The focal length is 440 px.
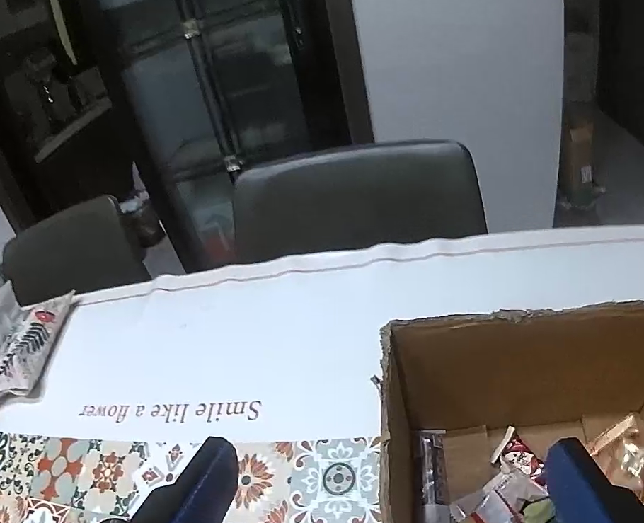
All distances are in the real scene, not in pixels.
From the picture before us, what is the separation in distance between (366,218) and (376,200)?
0.096 ft

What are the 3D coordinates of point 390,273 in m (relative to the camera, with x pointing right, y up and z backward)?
(0.087, -0.015, -0.551)

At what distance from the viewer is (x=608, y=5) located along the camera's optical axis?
223.2 centimetres

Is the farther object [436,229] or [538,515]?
[436,229]

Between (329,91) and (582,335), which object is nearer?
(582,335)

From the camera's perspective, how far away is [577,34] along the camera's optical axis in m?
2.520

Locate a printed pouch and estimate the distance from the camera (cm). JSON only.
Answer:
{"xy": [23, 347], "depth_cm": 55.0}

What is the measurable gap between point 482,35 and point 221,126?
86.9 centimetres

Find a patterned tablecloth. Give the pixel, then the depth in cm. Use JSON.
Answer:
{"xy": [327, 517], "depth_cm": 32.0}

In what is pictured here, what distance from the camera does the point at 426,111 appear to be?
120.8cm

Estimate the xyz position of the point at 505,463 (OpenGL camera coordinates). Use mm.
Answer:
(139, -154, -288)

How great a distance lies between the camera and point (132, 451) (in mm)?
422

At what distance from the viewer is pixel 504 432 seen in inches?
12.82

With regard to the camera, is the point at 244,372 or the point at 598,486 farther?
the point at 244,372

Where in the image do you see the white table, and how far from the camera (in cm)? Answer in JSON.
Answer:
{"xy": [291, 326], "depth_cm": 51.5}

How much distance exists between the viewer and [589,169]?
1.261 meters

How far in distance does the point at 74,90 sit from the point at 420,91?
262.4 centimetres

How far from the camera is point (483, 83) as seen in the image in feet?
3.700

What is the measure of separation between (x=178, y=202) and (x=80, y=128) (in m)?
0.992

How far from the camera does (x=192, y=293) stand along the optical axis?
62.2 cm

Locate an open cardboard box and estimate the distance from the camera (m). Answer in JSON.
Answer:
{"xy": [546, 354], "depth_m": 0.268}
